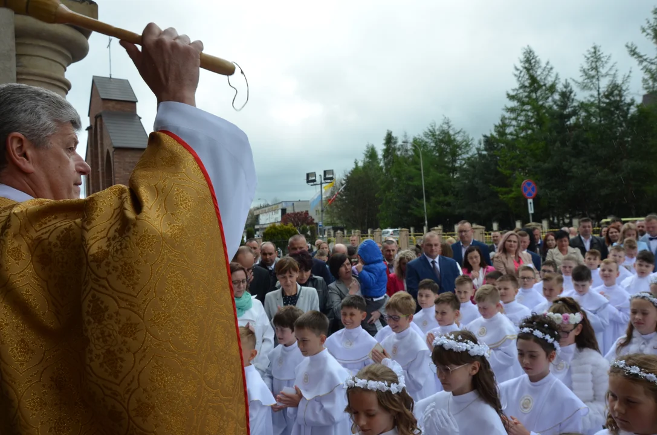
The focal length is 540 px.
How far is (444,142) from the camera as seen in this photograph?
59.2 m

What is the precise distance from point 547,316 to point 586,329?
70cm

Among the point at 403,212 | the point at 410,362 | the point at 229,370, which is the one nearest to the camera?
the point at 229,370

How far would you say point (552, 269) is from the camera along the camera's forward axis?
779 centimetres

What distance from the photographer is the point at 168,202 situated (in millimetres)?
1276

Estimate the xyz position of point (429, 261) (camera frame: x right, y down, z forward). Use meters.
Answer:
(1.48, 0.65, 7.96)

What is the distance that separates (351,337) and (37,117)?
495 cm

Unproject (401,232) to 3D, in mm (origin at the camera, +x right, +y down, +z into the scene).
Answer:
(3967, 836, 29484)

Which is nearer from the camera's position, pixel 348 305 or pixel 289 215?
pixel 348 305

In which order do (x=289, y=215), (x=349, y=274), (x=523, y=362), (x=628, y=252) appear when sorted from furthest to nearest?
(x=289, y=215) → (x=628, y=252) → (x=349, y=274) → (x=523, y=362)

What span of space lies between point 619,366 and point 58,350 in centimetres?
325

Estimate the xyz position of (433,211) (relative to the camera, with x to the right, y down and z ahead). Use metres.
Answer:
(10.48, -0.57, 54.16)

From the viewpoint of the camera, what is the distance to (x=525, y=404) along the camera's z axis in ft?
14.0

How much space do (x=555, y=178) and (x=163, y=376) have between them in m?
38.3

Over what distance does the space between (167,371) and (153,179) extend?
0.46 m

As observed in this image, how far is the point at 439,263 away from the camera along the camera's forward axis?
802 centimetres

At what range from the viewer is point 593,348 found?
16.6ft

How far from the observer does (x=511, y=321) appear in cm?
677

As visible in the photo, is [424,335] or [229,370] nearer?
[229,370]

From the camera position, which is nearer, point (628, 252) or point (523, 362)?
point (523, 362)

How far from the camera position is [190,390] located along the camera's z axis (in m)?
1.16

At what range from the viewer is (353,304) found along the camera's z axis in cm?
605

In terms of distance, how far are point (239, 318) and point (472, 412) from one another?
2.75 meters
